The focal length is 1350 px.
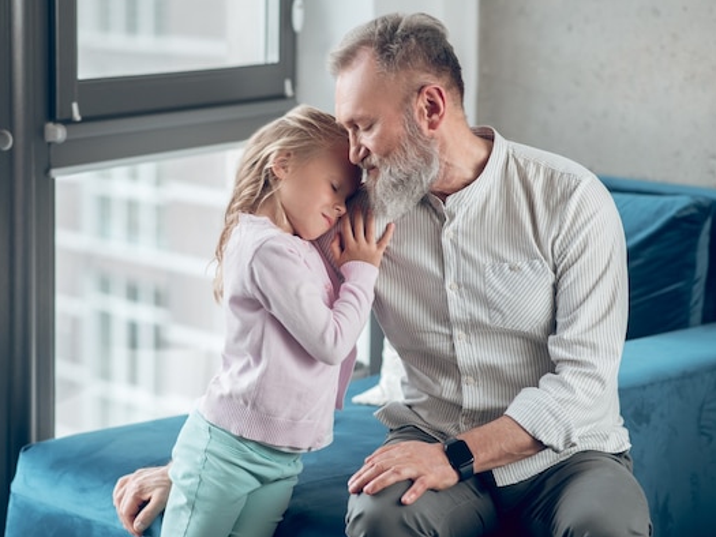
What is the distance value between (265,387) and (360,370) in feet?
4.30

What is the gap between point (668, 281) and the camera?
295cm

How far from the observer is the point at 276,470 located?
2.13 meters

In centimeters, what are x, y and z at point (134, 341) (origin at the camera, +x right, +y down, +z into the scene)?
(-53, 17, 318)

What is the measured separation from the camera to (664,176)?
324cm

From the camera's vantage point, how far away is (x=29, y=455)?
2565 mm

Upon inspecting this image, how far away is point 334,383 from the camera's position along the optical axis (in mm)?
2168

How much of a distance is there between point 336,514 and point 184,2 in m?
1.42

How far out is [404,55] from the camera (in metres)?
2.16

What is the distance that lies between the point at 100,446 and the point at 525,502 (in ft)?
2.82

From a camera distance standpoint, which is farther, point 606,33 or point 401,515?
point 606,33

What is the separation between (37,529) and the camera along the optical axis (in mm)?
2484

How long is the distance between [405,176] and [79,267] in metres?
1.07

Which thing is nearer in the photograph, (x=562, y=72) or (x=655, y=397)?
(x=655, y=397)

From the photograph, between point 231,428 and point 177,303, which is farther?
point 177,303

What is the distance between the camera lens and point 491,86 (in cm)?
355

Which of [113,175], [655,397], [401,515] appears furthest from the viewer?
[113,175]

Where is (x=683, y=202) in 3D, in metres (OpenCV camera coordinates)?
(0.71, -0.14, 2.96)

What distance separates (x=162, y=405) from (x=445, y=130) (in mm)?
1351

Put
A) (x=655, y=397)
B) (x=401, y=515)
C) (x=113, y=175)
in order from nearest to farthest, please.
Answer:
(x=401, y=515), (x=655, y=397), (x=113, y=175)

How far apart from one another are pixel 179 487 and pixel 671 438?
942mm

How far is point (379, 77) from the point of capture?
216 cm

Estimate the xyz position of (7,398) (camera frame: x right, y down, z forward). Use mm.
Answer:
(-700, 260, 2697)
